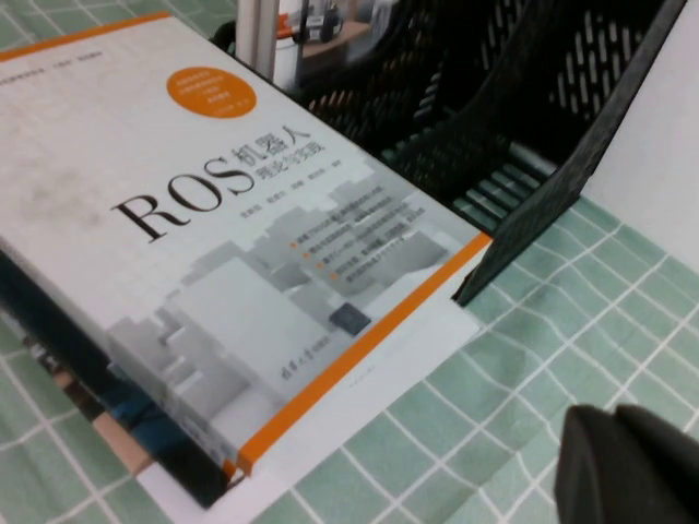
**Question:** distance from camera to the cloth at 524,361? Give it in inches.
**Answer:** 17.9 inches

**Question:** What is the depth value of the black slotted holder at 546,143? Give it in inches.
**Answer:** 24.2 inches

**Question:** Estimate depth: the white sheet at 415,361. Give it in inches.
**Answer:** 14.4 inches

**Question:** quick q: the point at 301,56 under 30 inches from the cam?
**Answer:** Yes

**Question:** For the log: distance between the black slotted holder at 546,143 and the cloth at 524,361? Give it in inches.
**Answer:** 9.8 inches

**Question:** For this image, is the camera closer to the point at 221,159 or not, when compared with the point at 121,370?
**Answer:** No

**Question:** How far does the point at 573,345 sit from the point at 121,370? Give it in inches.
**Answer:** 12.6 inches

